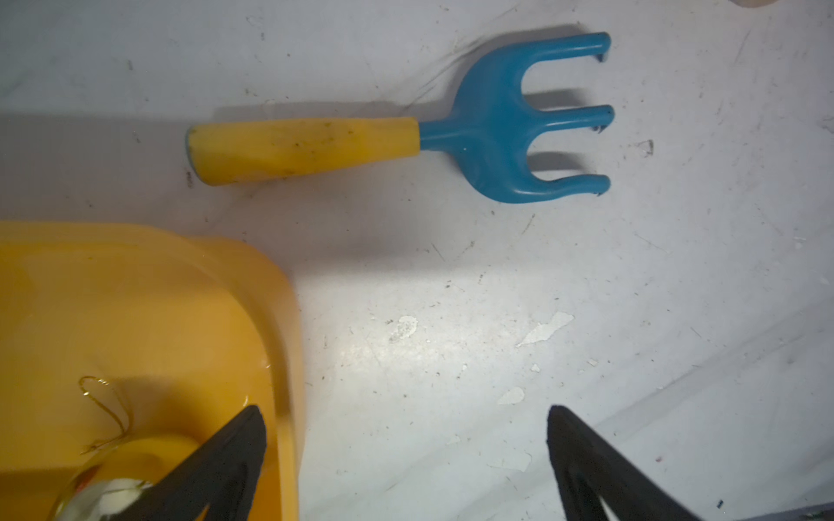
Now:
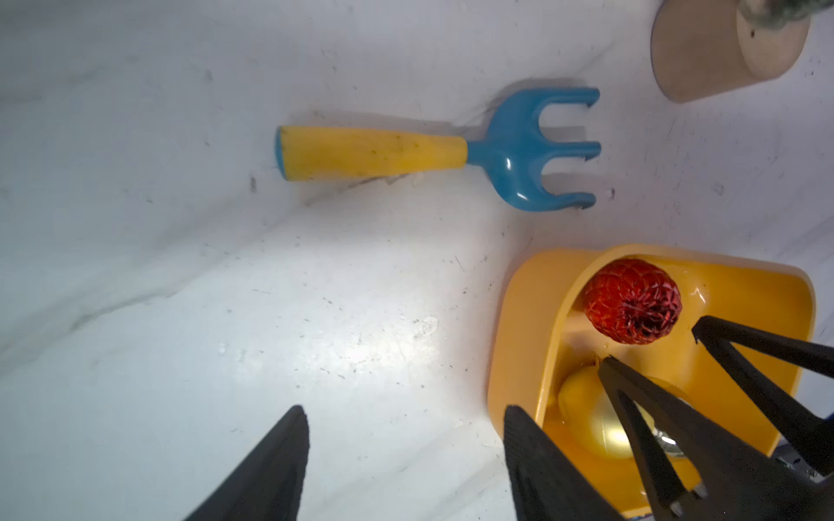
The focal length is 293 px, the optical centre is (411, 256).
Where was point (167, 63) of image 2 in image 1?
[86, 57]
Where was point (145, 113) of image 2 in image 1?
[72, 114]
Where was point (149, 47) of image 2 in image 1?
[66, 43]
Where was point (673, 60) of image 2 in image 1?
out of view
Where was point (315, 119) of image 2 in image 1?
[247, 97]
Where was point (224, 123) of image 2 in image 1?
[151, 114]
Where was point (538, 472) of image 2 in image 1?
on the gripper
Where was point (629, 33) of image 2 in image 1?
out of view
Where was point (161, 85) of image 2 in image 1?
[83, 82]
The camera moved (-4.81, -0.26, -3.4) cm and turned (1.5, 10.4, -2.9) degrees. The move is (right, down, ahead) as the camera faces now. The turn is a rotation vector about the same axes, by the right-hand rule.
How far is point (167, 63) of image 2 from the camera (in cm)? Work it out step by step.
Match in image 1: (86, 57)
Lens distortion: small, but non-square pixels can throw off triangulation
Depth by eye: about 14.1 cm
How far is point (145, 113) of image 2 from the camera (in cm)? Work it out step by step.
Match in image 1: (72, 114)
Lens distortion: small, but non-square pixels can throw off triangulation
Depth by eye: about 14.1 cm
